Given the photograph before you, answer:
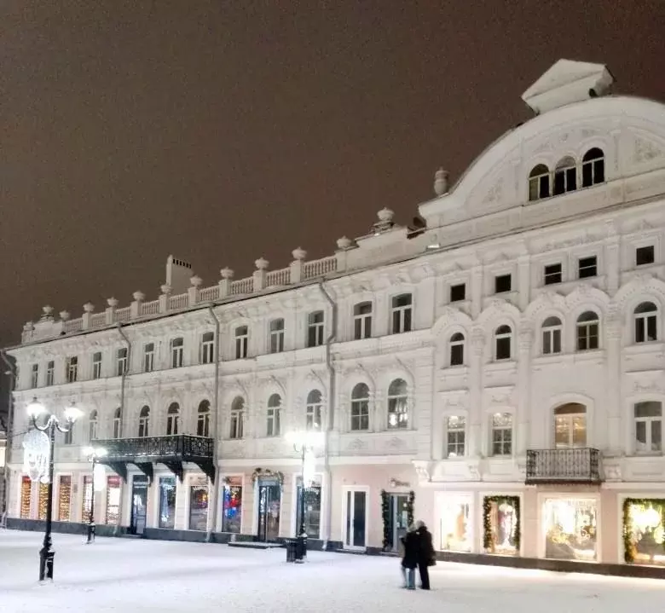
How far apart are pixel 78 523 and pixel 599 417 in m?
28.8

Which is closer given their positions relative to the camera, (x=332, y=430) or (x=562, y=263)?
(x=562, y=263)

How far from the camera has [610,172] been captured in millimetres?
28656

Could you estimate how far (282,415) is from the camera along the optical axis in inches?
1489

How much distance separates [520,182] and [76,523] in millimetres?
28670

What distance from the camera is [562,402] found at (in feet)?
93.9

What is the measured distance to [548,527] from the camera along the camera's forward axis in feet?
92.6

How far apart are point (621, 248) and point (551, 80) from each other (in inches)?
247

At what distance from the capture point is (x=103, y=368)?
4775 cm

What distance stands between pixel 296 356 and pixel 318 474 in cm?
485

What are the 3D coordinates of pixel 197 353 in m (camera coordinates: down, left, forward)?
(2.13, 6.13, 42.59)

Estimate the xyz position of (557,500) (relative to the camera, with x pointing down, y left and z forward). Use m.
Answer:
(5.79, -6.72, 28.12)

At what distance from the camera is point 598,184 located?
28703 millimetres

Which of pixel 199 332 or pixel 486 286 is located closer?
pixel 486 286

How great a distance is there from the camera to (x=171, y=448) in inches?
1564

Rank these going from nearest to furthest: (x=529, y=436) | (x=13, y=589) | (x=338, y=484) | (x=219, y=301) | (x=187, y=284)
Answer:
(x=13, y=589) → (x=529, y=436) → (x=338, y=484) → (x=219, y=301) → (x=187, y=284)

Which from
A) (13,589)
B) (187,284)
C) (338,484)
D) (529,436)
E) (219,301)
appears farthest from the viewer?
(187,284)

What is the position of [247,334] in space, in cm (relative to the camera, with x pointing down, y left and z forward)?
(121, 366, 4050)

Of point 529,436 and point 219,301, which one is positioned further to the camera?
point 219,301

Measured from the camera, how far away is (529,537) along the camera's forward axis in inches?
1124

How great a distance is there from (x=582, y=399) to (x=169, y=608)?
49.5ft

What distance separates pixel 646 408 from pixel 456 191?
9.92 meters

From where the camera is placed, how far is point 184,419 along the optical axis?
42438 millimetres
